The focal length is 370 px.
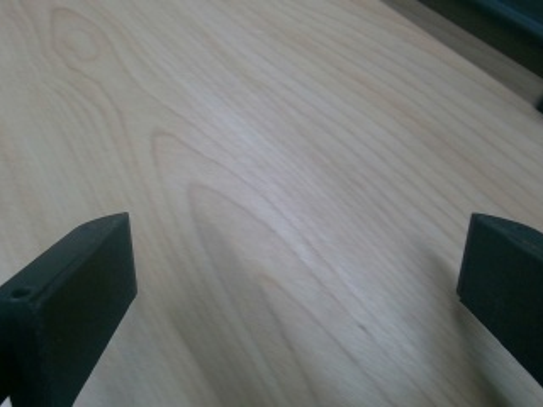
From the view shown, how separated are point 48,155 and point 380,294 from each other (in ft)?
0.471

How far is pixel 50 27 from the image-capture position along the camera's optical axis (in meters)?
0.195

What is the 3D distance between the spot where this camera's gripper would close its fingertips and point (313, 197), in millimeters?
25

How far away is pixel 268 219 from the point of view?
13.1cm

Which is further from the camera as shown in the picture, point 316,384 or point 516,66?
point 516,66

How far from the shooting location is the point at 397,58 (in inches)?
6.41

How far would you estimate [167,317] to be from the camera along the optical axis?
119 millimetres

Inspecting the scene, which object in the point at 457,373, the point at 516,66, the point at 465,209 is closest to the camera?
the point at 457,373

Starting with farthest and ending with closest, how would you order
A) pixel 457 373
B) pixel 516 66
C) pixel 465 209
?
pixel 516 66 → pixel 465 209 → pixel 457 373

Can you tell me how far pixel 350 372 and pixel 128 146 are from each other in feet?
0.391

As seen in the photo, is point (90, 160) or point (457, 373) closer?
point (457, 373)

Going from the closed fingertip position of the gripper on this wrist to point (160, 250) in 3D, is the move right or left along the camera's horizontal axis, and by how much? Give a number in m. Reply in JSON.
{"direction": "left", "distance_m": 0.046}

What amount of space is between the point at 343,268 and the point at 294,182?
37 mm

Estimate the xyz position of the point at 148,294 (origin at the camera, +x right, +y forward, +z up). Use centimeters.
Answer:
(-4.1, 12.3, -3.1)

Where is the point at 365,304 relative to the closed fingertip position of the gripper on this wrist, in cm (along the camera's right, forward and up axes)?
(2.3, 0.3, -2.5)

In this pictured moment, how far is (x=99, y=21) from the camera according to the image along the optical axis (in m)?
0.194

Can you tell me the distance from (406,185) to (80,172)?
12.8cm

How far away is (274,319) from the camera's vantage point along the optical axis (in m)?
0.116

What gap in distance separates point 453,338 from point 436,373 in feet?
0.039

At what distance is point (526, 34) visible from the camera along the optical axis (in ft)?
0.483

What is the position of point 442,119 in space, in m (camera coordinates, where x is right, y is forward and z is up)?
(0.067, 0.146, 0.033)

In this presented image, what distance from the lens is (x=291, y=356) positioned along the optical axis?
0.363 feet

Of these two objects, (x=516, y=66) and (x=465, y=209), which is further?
(x=516, y=66)

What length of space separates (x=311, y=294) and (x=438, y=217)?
0.168 feet

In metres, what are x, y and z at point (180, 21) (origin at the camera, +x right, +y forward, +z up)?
(-0.047, 0.187, 0.094)

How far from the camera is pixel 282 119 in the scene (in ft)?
0.497

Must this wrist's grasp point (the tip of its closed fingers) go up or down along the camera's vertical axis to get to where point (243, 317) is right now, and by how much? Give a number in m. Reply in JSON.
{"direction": "down", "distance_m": 0.030}
